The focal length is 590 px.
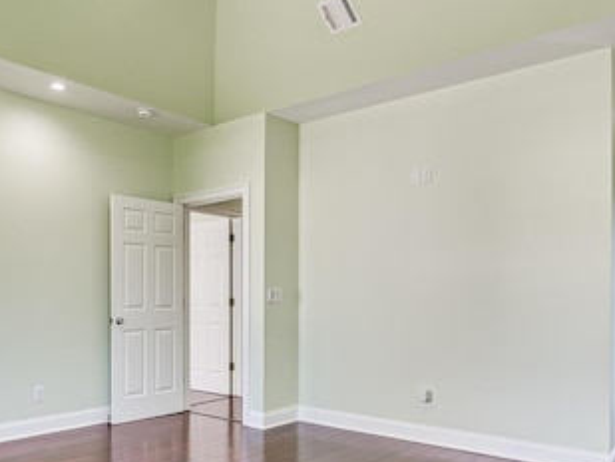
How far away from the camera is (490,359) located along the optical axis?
4.34 metres

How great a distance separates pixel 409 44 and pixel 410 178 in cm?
100

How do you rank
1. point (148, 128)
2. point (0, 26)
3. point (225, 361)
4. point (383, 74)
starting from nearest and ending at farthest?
point (0, 26) → point (383, 74) → point (148, 128) → point (225, 361)

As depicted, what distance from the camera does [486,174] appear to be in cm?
451

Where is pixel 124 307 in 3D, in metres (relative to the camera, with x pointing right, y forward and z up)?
(-1.65, 5.05, -0.69)

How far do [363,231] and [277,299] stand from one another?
93 centimetres

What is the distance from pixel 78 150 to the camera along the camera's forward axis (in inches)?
195

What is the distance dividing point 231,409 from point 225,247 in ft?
6.68

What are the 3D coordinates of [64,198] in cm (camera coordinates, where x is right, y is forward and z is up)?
(-206, 479, 27)

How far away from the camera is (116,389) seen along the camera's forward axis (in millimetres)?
4928

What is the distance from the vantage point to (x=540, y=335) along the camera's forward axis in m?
4.17

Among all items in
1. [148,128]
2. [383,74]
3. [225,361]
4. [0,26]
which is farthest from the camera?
[225,361]

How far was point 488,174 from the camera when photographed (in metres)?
4.50

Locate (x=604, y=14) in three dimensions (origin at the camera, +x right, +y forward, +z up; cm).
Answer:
(165, 374, 120)

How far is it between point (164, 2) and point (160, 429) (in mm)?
3481

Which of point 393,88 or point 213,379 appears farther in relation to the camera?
point 213,379

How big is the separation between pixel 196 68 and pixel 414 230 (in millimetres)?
2331

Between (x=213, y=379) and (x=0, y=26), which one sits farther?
(x=213, y=379)

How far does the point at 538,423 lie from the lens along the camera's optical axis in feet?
13.5

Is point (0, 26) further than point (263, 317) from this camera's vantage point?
No

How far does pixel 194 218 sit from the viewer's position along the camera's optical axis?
24.0 ft

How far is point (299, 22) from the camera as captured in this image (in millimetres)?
4745

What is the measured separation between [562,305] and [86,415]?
3794mm
